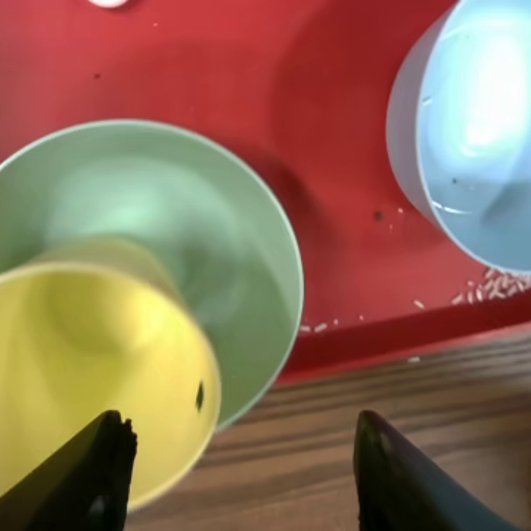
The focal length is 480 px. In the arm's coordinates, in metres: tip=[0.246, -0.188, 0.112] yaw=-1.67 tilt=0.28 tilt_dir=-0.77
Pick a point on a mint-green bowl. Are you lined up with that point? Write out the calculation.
Mint-green bowl: pixel (198, 221)
Spot straight below the gripper: (217, 362)
Error right in the image ≈ 0.002 m
Error up in the image ≈ 0.027 m
Image right, in the arm's axes = (cos(yaw), sin(yaw)) = (cos(-1.67), sin(-1.67)) = (-0.099, -0.995)
Image up, in the arm's axes = (-sin(yaw), cos(yaw)) = (0.995, -0.099)
Move = error right × image right + error up × image up = 0.002 × (-0.099, -0.995) + 0.027 × (0.995, -0.099) = (0.027, -0.005) m
Target = tip + move = (0.246, -0.188) + (0.027, -0.005) = (0.273, -0.193) m
Distance to move = √(0.027² + (-0.005)²) = 0.027 m
Lined up (within 0.02 m)? 0.027 ≥ 0.02, so no
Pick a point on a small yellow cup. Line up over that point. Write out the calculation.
Small yellow cup: pixel (67, 376)
Spot straight below the gripper: (217, 362)
Error right in the image ≈ -0.050 m
Error up in the image ≈ -0.027 m
Image right, in the arm's axes = (cos(yaw), sin(yaw)) = (cos(-1.67), sin(-1.67)) = (-0.099, -0.995)
Image up, in the arm's axes = (-sin(yaw), cos(yaw)) = (0.995, -0.099)
Move = error right × image right + error up × image up = -0.050 × (-0.099, -0.995) + (-0.027) × (0.995, -0.099) = (-0.022, 0.052) m
Target = tip + move = (0.246, -0.188) + (-0.022, 0.052) = (0.224, -0.136) m
Distance to move = √((-0.022)² + 0.052²) = 0.056 m
Already lined up (within 0.02 m)? 0.056 ≥ 0.02, so no
